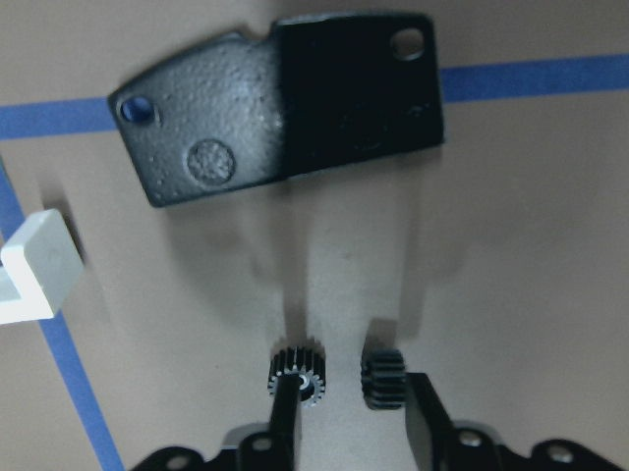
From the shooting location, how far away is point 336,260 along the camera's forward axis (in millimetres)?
158

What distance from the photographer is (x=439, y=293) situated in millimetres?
165

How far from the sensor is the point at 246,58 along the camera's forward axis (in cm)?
12.0

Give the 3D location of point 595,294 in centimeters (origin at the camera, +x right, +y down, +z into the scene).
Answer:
(10.1, 2.1, 16.6)

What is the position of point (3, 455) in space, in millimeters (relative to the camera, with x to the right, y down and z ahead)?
(-139, 97, 200)

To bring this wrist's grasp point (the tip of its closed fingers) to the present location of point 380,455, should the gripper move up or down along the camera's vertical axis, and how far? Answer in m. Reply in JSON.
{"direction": "down", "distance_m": 0.040}

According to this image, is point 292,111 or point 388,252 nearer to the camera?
point 292,111

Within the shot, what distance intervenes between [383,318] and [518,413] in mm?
78

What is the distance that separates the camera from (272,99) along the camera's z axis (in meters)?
0.12

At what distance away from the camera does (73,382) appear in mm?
182

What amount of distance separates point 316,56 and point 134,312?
11.1 cm

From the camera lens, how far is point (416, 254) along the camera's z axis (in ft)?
0.52

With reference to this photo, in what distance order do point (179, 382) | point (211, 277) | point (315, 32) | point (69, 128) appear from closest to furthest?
point (315, 32) < point (69, 128) < point (211, 277) < point (179, 382)

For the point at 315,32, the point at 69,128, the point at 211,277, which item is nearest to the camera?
the point at 315,32

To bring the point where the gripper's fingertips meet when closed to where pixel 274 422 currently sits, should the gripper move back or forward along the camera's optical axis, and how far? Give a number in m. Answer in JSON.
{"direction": "back", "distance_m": 0.036}

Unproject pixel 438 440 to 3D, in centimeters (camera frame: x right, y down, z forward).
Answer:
(3.1, 5.2, 11.7)

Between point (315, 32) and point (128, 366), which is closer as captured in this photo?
point (315, 32)

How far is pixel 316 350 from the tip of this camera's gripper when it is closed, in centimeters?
2.4

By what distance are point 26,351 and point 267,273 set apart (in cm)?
10.1

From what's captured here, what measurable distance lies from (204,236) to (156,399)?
0.08 m

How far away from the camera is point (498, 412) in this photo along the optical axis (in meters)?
0.19

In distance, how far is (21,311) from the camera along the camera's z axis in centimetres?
13.5

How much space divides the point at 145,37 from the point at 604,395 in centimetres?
21.5

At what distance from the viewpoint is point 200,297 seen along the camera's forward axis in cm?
16.5

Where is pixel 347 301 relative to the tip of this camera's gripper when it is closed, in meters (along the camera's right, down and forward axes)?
(-0.001, -0.034, 0.006)

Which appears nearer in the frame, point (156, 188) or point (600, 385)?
point (156, 188)
